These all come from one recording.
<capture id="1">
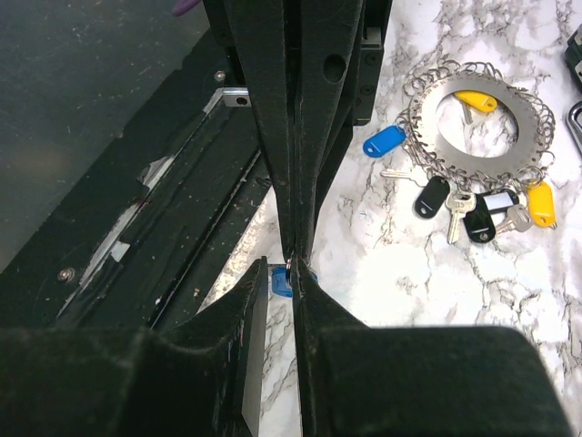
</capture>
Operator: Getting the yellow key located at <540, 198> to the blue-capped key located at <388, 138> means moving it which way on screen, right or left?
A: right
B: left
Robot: B
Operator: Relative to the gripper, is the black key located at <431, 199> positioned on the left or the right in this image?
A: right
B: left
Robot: A
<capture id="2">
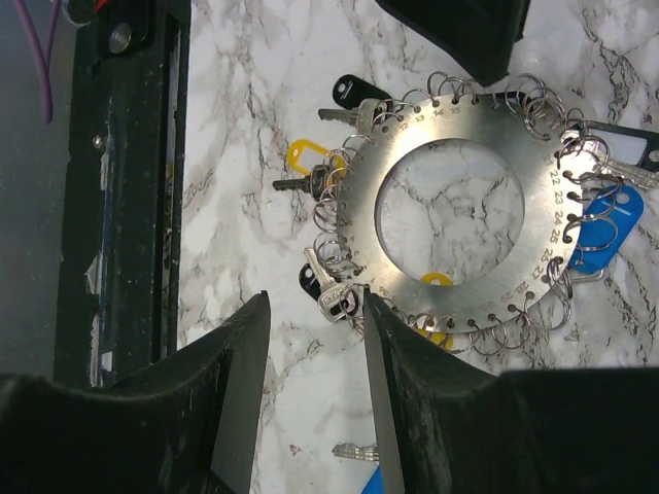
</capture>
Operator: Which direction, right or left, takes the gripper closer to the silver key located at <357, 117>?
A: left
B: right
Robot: B
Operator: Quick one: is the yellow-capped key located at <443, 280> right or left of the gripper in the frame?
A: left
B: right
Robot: B
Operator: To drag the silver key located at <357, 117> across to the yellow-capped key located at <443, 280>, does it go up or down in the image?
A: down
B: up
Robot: A
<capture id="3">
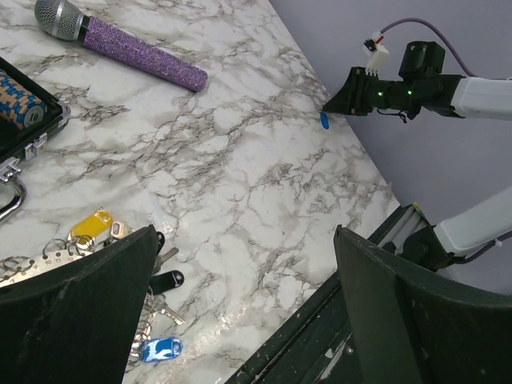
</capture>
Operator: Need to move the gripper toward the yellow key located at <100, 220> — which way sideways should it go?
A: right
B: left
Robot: B
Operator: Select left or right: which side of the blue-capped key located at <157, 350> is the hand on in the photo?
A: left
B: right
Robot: B
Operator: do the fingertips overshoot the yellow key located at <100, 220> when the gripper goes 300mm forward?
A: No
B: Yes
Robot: B
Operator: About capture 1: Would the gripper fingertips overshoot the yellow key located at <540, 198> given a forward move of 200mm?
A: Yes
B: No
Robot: A
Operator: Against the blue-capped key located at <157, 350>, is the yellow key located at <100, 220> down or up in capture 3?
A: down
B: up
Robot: B
